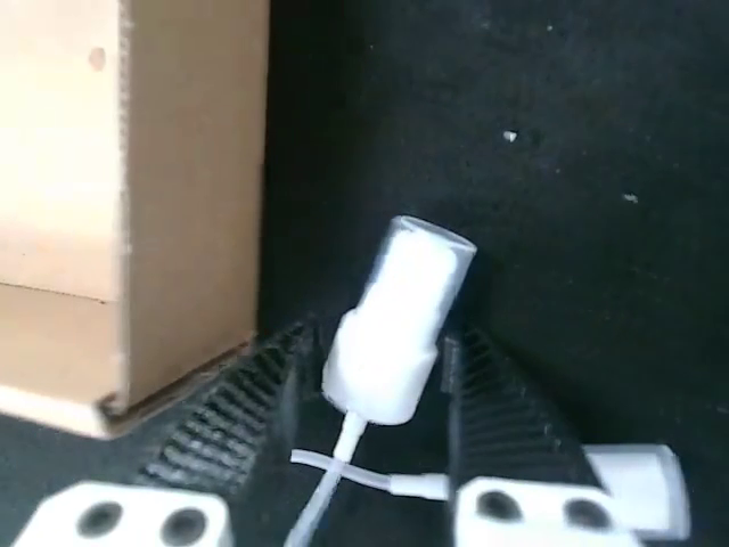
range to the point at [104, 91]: 142 millimetres
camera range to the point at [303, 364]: 117 millimetres
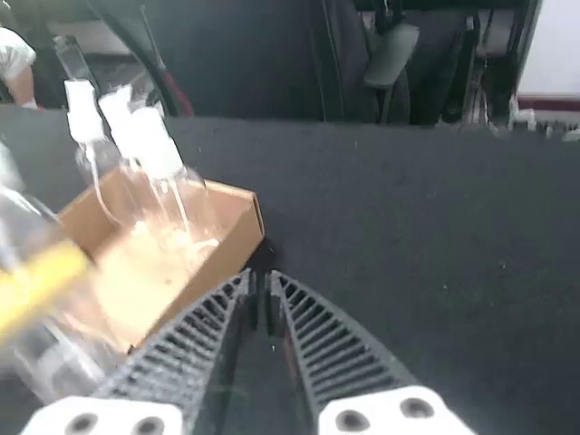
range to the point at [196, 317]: 106 millimetres
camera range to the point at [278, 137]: 431 millimetres
